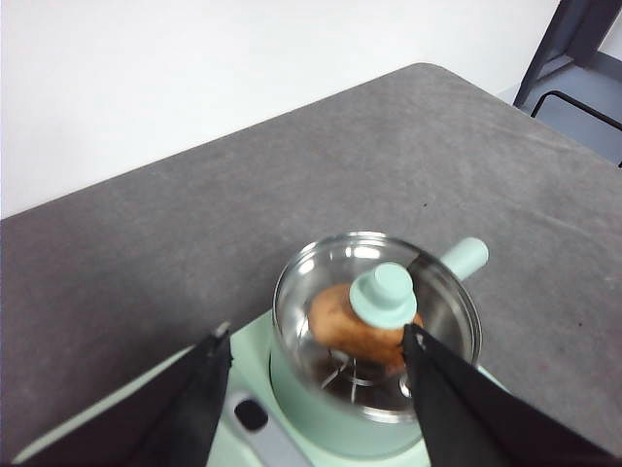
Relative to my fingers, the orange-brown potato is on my right.
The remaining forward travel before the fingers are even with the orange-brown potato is 18.5 cm.
